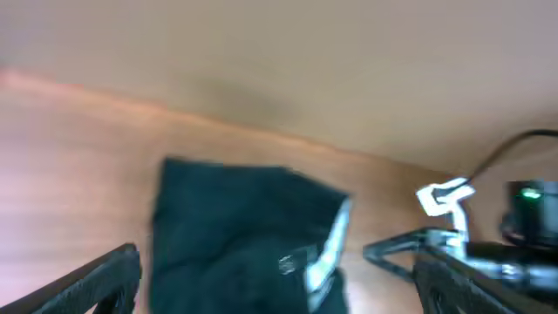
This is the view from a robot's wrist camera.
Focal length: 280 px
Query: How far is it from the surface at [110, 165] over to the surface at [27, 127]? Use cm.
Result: 10.3 centimetres
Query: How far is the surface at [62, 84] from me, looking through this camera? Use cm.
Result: 39.1 centimetres
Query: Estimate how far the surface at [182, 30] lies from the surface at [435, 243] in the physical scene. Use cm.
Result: 38.1 centimetres
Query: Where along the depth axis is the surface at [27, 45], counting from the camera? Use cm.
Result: 33.4 centimetres
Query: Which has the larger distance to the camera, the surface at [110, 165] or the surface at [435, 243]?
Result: the surface at [110, 165]
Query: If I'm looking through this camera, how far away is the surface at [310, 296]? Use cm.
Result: 42.9 centimetres
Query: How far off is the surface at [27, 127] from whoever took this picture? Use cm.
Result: 35.1 centimetres
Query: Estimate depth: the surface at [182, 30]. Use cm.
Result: 34.1 centimetres
